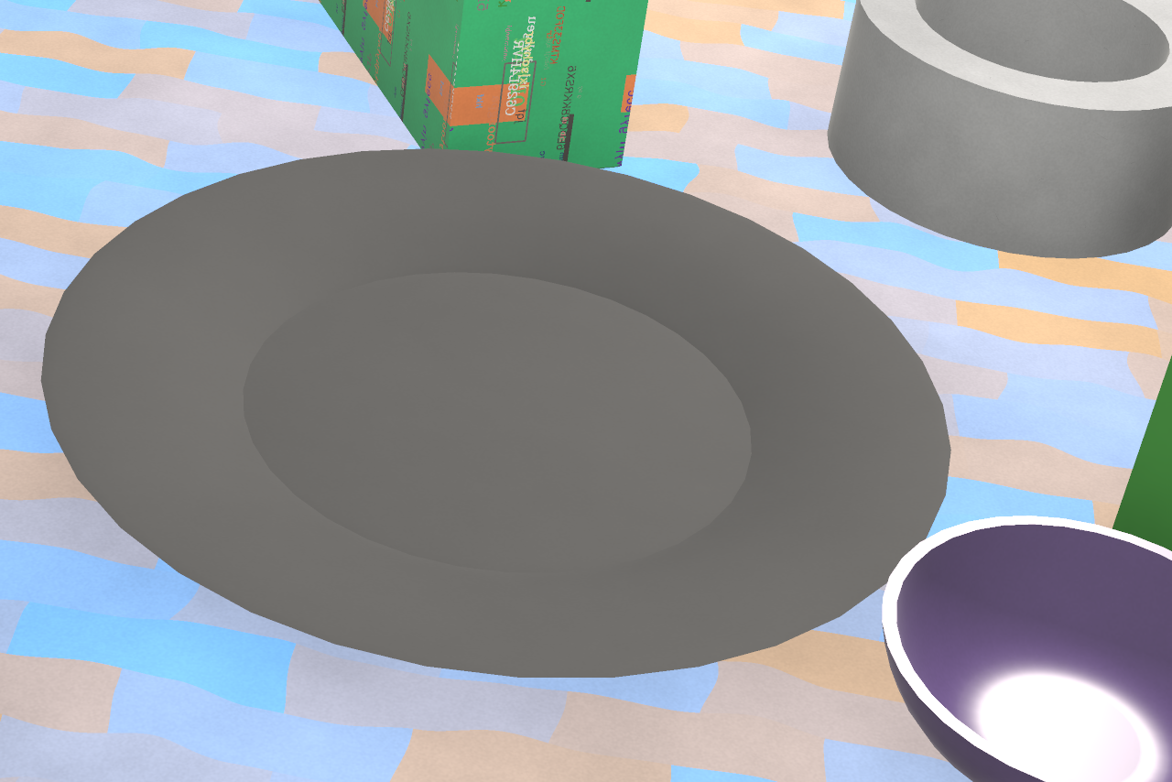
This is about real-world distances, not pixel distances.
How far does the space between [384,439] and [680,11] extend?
0.906ft

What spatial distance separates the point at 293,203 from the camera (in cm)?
57.4

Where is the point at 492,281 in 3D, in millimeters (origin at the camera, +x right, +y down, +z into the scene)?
(-24, -29, 572)

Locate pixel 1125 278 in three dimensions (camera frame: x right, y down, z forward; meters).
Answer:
(0.154, -0.032, 0.626)

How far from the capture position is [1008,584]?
0.477 m

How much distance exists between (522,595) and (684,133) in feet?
0.784

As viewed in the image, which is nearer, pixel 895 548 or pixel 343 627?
pixel 343 627

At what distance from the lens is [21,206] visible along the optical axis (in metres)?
0.579

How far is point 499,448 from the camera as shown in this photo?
51.2 centimetres

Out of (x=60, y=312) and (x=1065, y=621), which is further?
(x=60, y=312)

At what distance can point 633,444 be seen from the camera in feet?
1.708

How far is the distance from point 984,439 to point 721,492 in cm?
8.0

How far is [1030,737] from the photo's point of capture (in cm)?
45.4

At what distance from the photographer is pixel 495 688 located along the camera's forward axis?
0.451m

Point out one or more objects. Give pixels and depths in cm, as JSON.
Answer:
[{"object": "plate", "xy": [495, 413], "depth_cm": 52.3}]

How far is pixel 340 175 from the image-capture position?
58.6 cm

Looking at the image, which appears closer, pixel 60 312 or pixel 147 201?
pixel 60 312

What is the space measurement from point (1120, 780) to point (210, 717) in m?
0.184
